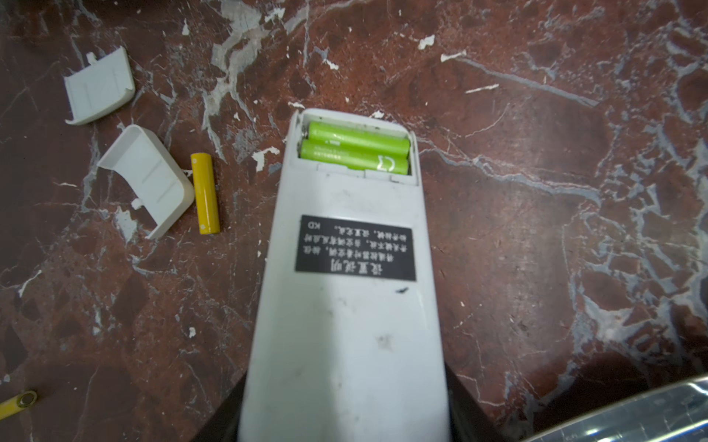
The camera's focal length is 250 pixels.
1. which one closer to camera, pixel (105, 191) or pixel (311, 146)?
pixel (311, 146)
2. What's the range from the camera to pixel (353, 339)?
0.065 m
3. Estimate depth: pixel (457, 300).
0.126 m
4. Pixel (337, 288) further away than pixel (561, 318)?
no
5. Range to pixel (396, 384)?
0.063 m
6. How far apart are pixel (561, 318) and pixel (311, 146) in real space, point to point?
0.137 m
